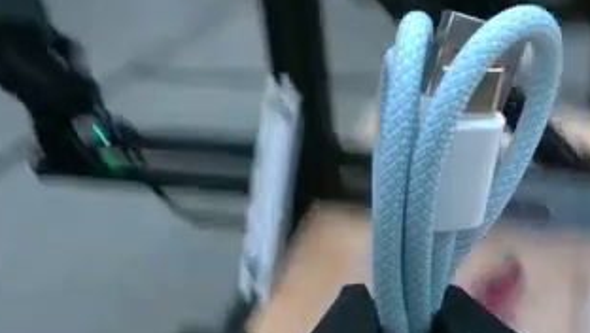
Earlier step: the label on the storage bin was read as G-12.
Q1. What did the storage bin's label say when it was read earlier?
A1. The storage bin's label said G-12.

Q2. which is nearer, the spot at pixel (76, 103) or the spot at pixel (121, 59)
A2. spot at pixel (76, 103)

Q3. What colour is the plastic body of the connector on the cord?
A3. The connector's body is white.

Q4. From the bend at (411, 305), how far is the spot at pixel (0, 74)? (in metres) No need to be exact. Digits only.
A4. 0.52

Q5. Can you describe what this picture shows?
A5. A bundled cord with a plug is held up close by dark gripper fingers, with a blurry background of black bars and a grey floor.

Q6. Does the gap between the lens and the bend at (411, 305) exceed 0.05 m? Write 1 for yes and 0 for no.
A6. 1

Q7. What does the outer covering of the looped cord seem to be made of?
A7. Braided fabric

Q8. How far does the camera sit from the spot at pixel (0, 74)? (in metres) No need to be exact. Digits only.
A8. 0.53

